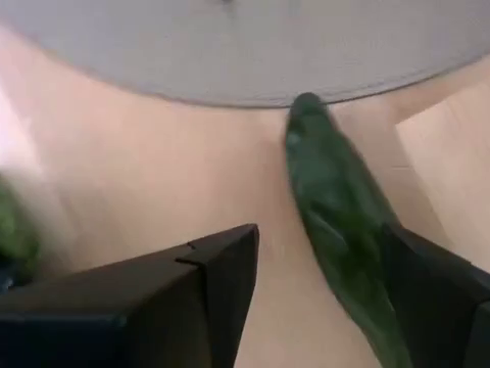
remaining TCP advance to the green pepper located at (345, 211)?
1.7cm
Tell me the sideways distance I'd have to cover to line up with the green pepper located at (345, 211).
1.2cm to the right
wrist camera vertical offset from the tool axis to the green pepper located at (345, 211)
0.3cm up
